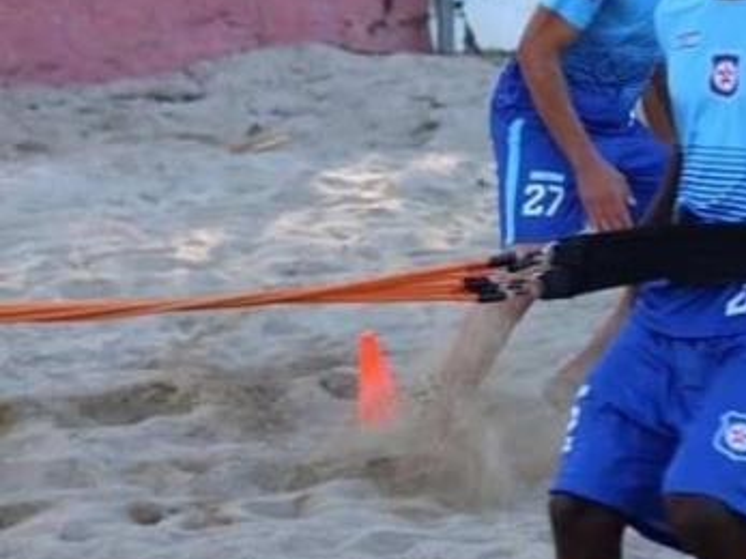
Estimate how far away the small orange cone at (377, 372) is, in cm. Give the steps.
Edge pixels: (374, 332), (373, 424)
Physical size ≈ 23.9 cm
Apparent size = √((374 - 373)² + (424 - 332)²) = 92 px
Focal length ≈ 5700 px
Distance = focal length · physical size / apparent size = 5700 · 23.9 / 92 = 1480.8 cm
